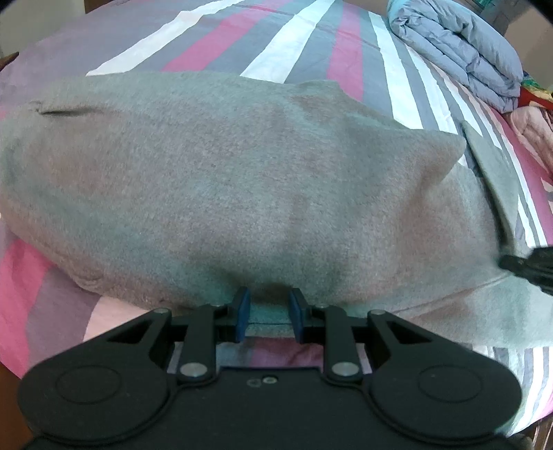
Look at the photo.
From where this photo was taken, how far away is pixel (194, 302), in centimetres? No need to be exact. About 13 cm
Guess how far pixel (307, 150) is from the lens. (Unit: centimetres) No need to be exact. About 19 cm
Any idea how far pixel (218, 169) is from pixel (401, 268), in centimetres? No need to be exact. About 15 cm
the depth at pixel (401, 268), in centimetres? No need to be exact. About 16 cm
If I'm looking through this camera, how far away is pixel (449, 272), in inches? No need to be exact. About 7 in
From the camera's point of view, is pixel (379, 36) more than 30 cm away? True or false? True
